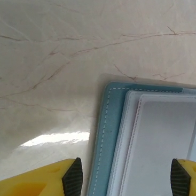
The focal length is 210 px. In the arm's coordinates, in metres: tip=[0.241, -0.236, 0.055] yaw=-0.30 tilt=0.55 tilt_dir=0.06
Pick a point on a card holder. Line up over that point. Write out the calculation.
Card holder: at (104, 138)
Spot straight below the gripper: (96, 138)
Error right in the image ≈ 0.004 m
Error up in the image ≈ -0.001 m
Image right, in the arm's axes = (cos(yaw), sin(yaw)) = (cos(-0.30), sin(-0.30)) = (0.955, -0.296)
Image up, in the arm's axes = (-sin(yaw), cos(yaw)) = (0.296, 0.955)
Move = error right × image right + error up × image up = 0.004 × (0.955, -0.296) + (-0.001) × (0.296, 0.955) = (0.004, -0.002) m
Target = tip + move = (0.241, -0.236) + (0.004, -0.002) = (0.245, -0.238) m
Distance to move = √(0.004² + (-0.002)²) = 0.004 m
Lined up before the move (within 0.02 m)? 0.004 < 0.02, so yes
